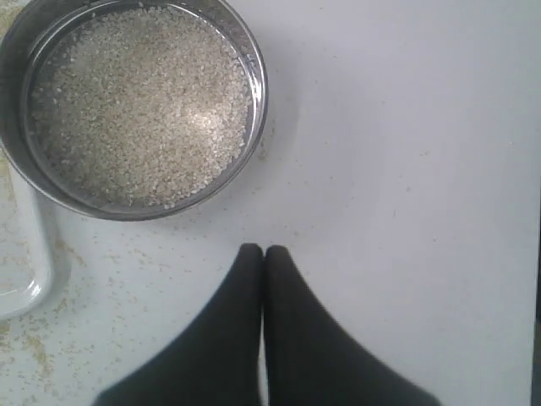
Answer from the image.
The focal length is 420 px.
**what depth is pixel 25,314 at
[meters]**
The range from the camera to pixel 25,314 is 0.333 meters.

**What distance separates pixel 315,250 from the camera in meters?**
Pixel 315,250 sits 0.368 meters from the camera.

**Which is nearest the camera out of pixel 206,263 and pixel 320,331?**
Between pixel 206,263 and pixel 320,331, the lens is nearest to pixel 320,331.

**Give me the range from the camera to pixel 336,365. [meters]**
In camera coordinates, pixel 336,365 has a depth of 0.071 meters.

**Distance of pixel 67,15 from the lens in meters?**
By my estimate, pixel 67,15 is 0.355 meters from the camera.

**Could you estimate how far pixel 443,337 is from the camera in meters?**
By my estimate, pixel 443,337 is 0.367 meters from the camera.

